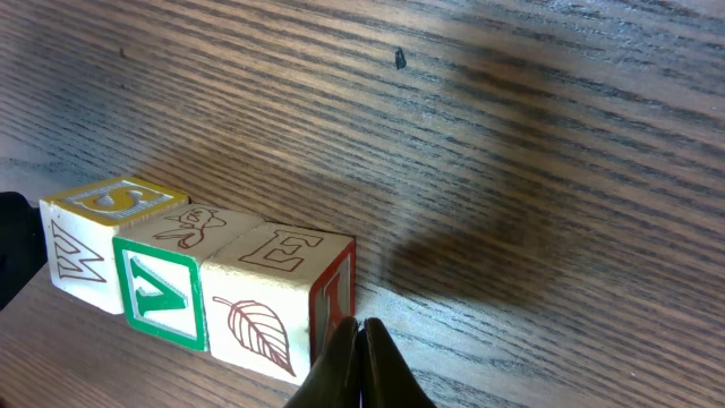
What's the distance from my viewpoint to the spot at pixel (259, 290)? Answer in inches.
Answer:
3
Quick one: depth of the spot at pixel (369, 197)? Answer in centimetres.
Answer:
10
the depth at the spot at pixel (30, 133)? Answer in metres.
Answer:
0.14
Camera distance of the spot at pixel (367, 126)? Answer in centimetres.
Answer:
10
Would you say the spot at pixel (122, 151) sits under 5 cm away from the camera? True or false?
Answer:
False.
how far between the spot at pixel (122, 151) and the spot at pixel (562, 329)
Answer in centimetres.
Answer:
15
